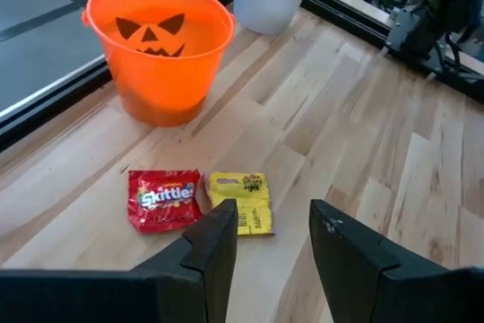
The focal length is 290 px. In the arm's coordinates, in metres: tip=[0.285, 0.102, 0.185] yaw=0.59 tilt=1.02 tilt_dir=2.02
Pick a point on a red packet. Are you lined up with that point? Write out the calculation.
Red packet: at (165, 198)
Where the gripper would land if lowered vertically: (214, 313)
Offset right in the image ≈ -0.061 m
Offset up in the image ≈ 0.102 m
Image right, in the arm's axes = (cos(yaw), sin(yaw)) = (cos(0.59), sin(0.59)) = (0.831, 0.556)
Image up, in the arm's axes = (-sin(yaw), cos(yaw)) = (-0.556, 0.831)
Move = offset right × image right + offset up × image up = -0.061 × (0.831, 0.556) + 0.102 × (-0.556, 0.831) = (-0.107, 0.051) m
Goal = tip + move = (0.285, 0.102) + (-0.107, 0.051) = (0.178, 0.153) m
Length of the move = √((-0.107)² + 0.051²) = 0.119 m
Lined up (within 0.02 m)? 0.119 ≥ 0.02, so no
